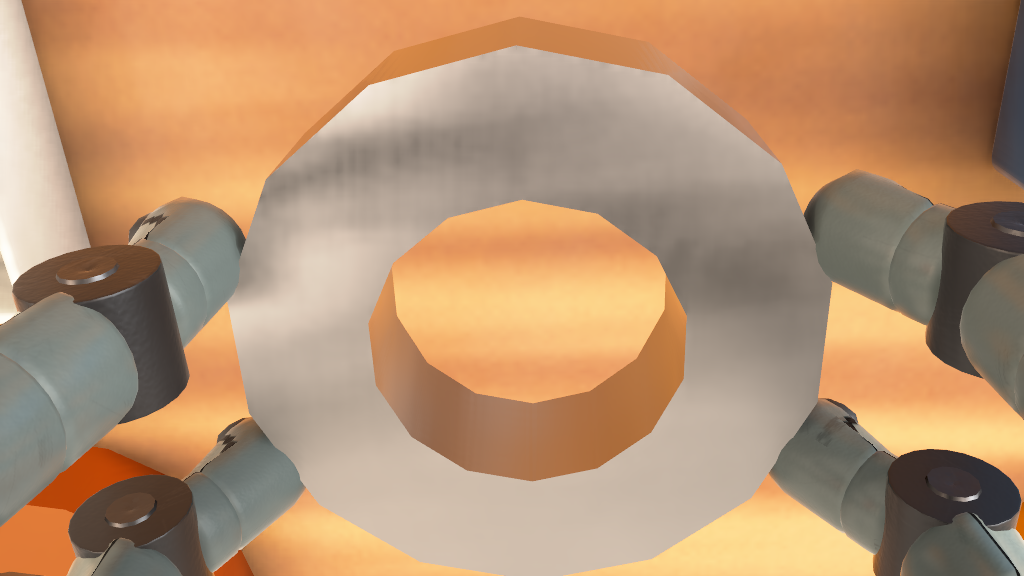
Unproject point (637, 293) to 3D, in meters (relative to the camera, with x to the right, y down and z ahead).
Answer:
(0.034, 0.002, 0.248)

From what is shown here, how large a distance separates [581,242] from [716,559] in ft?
0.392

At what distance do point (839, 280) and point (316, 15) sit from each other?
14.7cm

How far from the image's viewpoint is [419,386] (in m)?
0.148

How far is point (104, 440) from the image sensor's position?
27.3 centimetres

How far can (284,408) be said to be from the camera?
0.134 metres

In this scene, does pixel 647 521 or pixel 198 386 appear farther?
pixel 198 386

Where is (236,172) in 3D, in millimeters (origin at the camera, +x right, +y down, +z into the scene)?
(-72, -30, 235)

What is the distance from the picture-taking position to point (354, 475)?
0.457 ft

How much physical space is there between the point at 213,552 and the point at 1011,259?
0.108m

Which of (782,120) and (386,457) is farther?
(782,120)

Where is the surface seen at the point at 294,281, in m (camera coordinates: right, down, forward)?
(-0.030, -0.001, 0.125)

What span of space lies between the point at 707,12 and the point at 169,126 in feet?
0.448

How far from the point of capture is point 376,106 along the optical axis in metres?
0.114

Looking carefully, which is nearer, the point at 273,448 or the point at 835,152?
the point at 273,448

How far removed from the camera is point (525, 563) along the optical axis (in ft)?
0.479

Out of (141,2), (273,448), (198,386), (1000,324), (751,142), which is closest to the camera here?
(1000,324)

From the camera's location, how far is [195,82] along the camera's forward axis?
22.4 centimetres

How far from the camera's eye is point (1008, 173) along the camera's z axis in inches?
8.64

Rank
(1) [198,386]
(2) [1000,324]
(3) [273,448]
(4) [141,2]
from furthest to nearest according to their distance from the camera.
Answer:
(1) [198,386]
(4) [141,2]
(3) [273,448]
(2) [1000,324]

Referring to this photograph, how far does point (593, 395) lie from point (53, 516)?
17.6cm

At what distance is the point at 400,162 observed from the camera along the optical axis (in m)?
0.117

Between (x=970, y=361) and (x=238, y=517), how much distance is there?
0.099 meters
